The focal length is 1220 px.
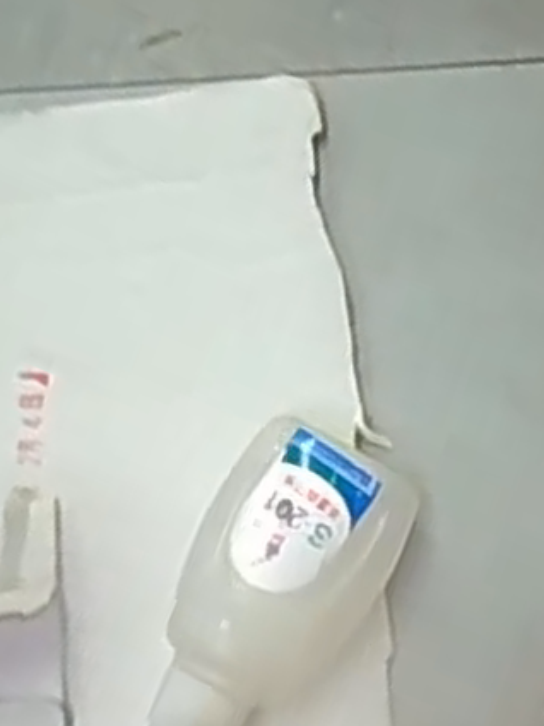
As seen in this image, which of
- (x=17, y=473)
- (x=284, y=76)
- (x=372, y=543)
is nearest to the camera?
(x=372, y=543)

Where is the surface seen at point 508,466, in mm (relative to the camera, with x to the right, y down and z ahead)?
(51, 22, 258)

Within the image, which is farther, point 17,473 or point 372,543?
point 17,473

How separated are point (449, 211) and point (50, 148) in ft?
0.306

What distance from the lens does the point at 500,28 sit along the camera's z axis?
29.4 cm

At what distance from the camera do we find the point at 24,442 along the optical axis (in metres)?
0.264

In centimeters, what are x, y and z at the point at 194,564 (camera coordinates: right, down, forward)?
(-1.5, 3.9, 23.7)

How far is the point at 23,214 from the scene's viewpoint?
0.922ft

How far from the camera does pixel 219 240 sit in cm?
27.5

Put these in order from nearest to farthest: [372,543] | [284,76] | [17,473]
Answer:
1. [372,543]
2. [17,473]
3. [284,76]

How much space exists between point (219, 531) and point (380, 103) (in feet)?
0.368

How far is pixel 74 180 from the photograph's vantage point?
0.930ft

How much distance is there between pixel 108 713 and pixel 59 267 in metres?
0.097

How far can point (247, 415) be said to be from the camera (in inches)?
10.40

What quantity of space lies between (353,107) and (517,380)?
0.076 metres

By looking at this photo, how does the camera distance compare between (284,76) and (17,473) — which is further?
(284,76)

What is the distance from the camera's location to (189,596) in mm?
235

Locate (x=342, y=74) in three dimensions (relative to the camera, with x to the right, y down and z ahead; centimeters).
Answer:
(1.7, -6.9, 29.1)

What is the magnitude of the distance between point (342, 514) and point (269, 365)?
46 millimetres

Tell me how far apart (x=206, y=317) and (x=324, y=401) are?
0.106ft

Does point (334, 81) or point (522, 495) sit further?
point (334, 81)

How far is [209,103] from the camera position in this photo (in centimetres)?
28.8

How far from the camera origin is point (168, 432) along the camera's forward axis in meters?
0.264
